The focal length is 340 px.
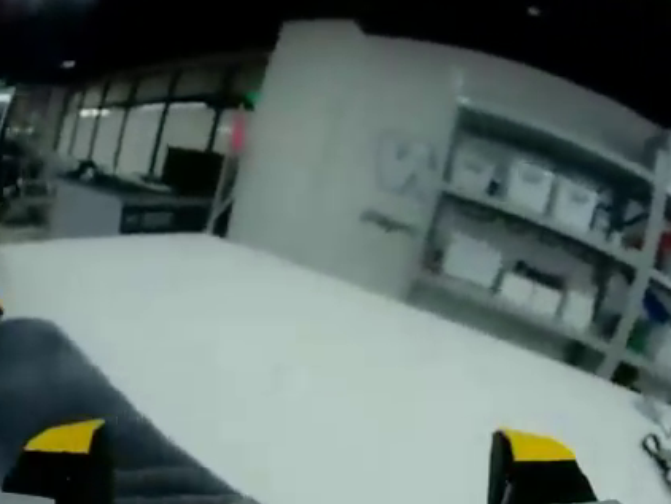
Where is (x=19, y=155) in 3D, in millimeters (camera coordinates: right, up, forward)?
(-3876, 1375, 2715)

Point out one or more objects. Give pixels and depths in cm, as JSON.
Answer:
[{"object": "towel", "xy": [18, 366], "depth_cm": 19.9}, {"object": "table", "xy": [364, 409], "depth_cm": 39.8}]

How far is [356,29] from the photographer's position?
259.1cm

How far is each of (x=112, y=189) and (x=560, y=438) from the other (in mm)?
2721

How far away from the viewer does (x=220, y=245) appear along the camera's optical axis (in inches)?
43.94

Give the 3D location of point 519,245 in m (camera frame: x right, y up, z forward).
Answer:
(1.434, 0.075, 2.353)

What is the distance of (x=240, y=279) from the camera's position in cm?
79.4

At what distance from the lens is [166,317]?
1.567ft

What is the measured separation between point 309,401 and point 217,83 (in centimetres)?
423.9

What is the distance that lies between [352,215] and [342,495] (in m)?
2.59

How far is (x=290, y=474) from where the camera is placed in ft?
0.83

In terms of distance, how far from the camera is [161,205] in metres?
2.31

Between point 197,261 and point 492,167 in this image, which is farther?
point 492,167

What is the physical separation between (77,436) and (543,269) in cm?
281.3

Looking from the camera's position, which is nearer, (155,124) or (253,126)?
(253,126)

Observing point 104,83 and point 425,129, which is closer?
point 425,129

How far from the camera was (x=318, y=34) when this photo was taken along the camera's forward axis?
105.44 inches

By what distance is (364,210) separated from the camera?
2.75 m
